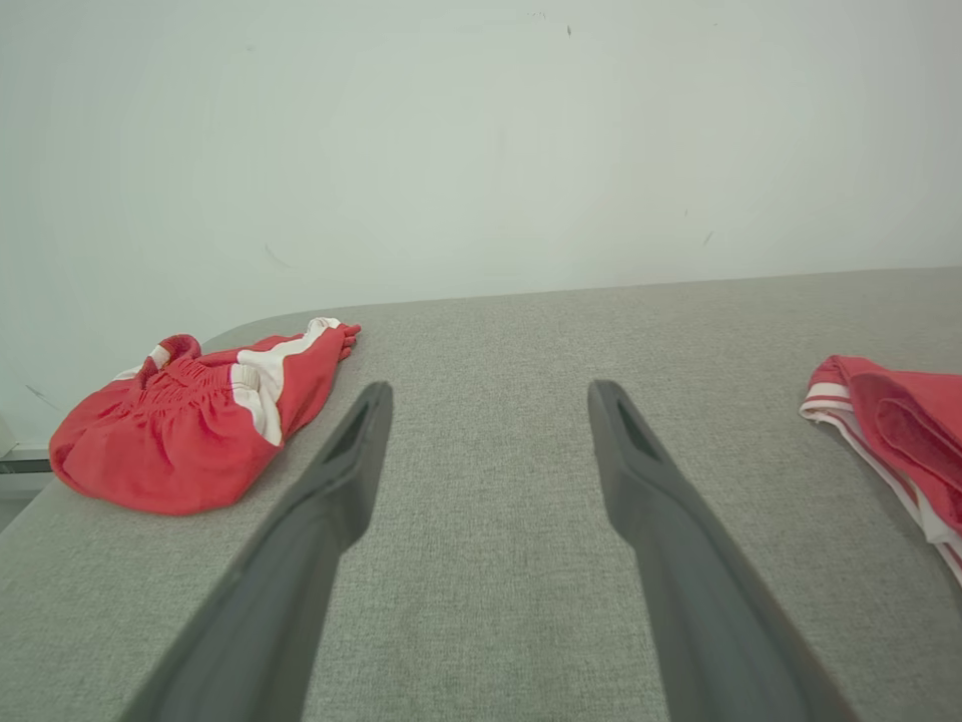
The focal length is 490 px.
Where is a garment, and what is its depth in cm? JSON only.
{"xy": [165, 444], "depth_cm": 27.7}
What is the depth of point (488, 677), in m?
0.190
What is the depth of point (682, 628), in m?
0.066
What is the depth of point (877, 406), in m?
0.245
